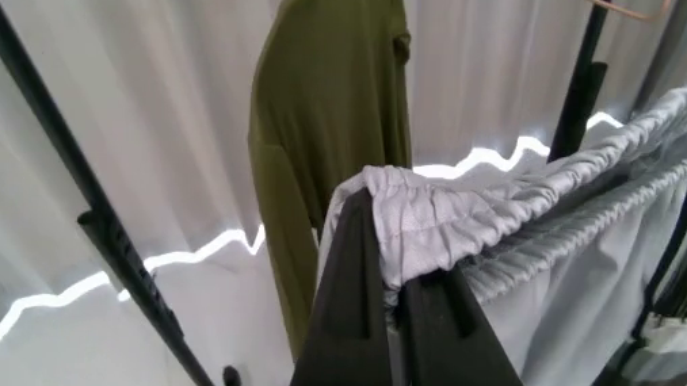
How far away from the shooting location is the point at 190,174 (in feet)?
4.176

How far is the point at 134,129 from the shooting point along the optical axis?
1134mm

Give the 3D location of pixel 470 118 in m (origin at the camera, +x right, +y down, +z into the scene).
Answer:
(0.451, -0.262, 1.574)

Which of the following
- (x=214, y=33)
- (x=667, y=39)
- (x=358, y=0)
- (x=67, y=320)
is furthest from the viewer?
(x=667, y=39)

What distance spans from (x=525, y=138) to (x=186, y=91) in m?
1.260

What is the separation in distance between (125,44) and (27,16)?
0.183 metres

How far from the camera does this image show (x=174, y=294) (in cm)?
131.9

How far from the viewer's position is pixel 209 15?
105.2cm

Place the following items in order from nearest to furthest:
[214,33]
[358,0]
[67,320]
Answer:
1. [358,0]
2. [214,33]
3. [67,320]

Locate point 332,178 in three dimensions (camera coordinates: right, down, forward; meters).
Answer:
(-0.011, -0.016, 0.492)

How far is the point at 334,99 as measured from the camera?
46.3 centimetres

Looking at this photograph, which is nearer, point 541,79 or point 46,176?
point 46,176

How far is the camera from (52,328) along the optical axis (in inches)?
49.30

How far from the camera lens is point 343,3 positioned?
17.53 inches

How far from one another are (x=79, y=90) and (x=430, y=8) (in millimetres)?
933

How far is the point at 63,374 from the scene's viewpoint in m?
1.140

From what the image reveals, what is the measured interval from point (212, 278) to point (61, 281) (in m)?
0.436

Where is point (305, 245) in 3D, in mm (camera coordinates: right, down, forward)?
(-38, 54, 448)

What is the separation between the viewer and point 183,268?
1393 millimetres

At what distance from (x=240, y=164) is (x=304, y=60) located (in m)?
0.942

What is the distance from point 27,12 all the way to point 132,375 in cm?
87.8

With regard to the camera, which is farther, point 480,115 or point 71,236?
point 480,115

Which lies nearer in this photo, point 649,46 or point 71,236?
point 71,236
